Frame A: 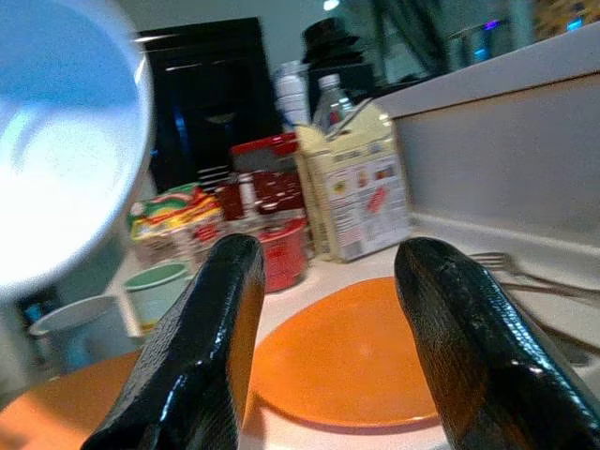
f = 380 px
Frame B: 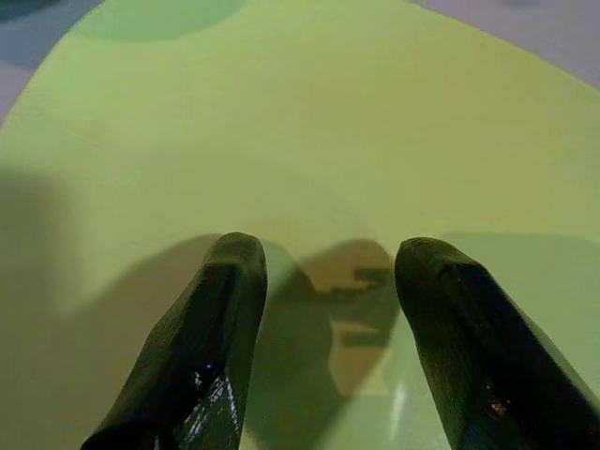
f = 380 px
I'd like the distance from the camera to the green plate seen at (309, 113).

12.3 cm, roughly.

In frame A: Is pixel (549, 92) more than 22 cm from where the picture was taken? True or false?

true

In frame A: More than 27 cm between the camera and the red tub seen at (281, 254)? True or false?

true

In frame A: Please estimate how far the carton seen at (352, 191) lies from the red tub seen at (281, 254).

Roughly 14.2 cm in a straight line.

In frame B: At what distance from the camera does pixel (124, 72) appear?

Around 11.7 cm.

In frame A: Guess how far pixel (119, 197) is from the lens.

17.5 cm or so.

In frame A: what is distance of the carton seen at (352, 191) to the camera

That's 56.3 cm.

